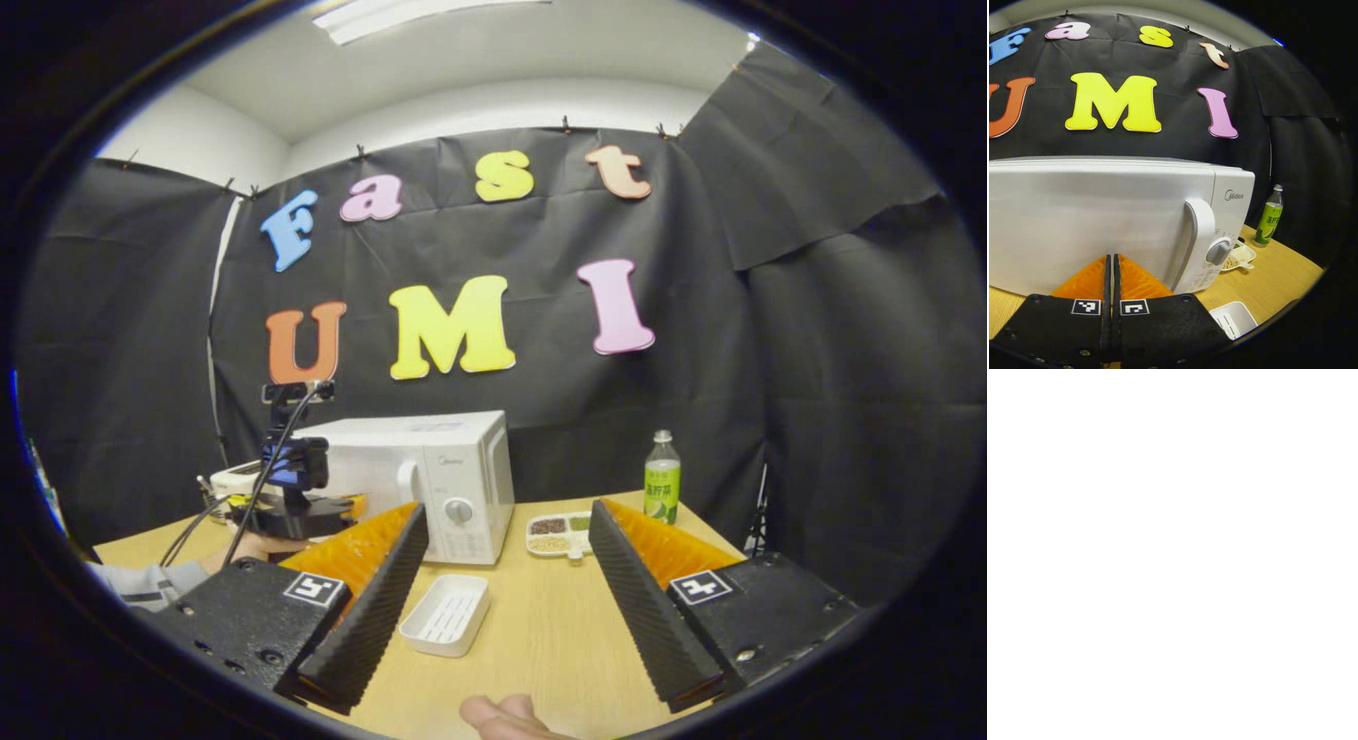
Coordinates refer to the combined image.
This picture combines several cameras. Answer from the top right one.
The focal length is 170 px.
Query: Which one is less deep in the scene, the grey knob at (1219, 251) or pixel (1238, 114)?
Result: Should be the grey knob at (1219, 251).
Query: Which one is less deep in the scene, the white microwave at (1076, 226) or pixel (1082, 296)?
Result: Should be pixel (1082, 296).
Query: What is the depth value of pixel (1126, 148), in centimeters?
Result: 53.0cm from the camera.
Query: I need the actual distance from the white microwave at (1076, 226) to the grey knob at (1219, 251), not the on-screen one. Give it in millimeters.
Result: About 168mm, straight-line.
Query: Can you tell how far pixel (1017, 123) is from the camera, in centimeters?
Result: About 31.7cm from the camera.
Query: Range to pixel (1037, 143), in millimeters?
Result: Looks like 371mm.
